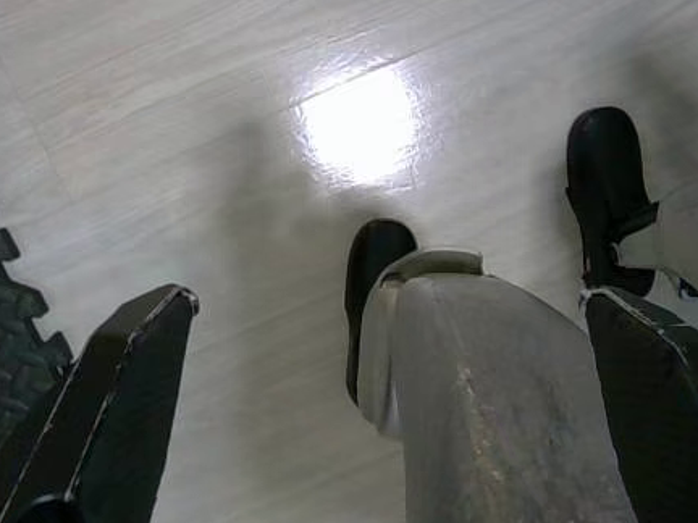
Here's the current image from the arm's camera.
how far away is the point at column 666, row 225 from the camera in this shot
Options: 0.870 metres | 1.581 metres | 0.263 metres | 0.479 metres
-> 0.479 metres
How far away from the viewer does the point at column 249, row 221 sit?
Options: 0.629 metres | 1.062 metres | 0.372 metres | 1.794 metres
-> 0.629 metres
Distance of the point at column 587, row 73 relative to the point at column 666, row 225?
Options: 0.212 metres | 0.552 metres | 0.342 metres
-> 0.212 metres
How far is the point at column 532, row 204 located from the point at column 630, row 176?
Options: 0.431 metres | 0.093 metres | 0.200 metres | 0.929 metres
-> 0.093 metres
